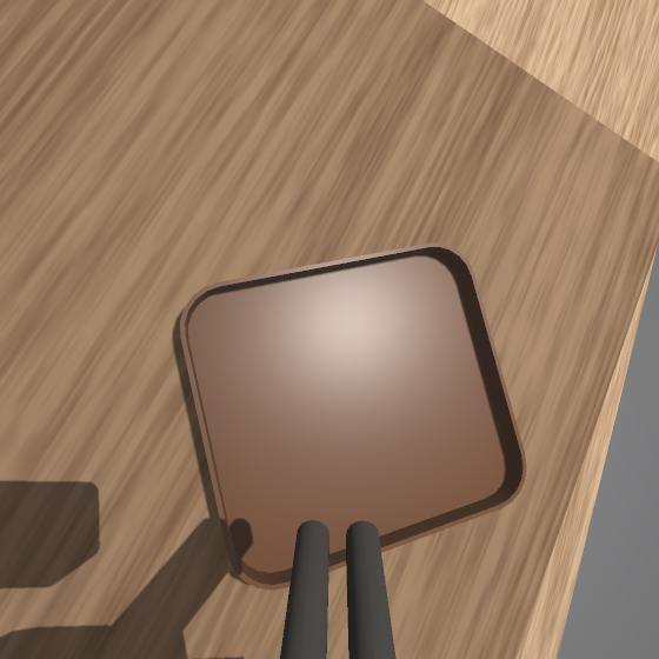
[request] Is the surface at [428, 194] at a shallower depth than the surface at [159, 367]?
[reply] no
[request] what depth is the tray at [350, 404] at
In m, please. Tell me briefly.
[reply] Depth: 0.210 m.
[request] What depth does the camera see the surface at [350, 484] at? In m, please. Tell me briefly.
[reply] Its depth is about 0.205 m.
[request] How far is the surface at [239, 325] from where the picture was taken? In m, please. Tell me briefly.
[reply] 0.204 m, roughly.
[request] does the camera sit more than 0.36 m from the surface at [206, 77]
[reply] no
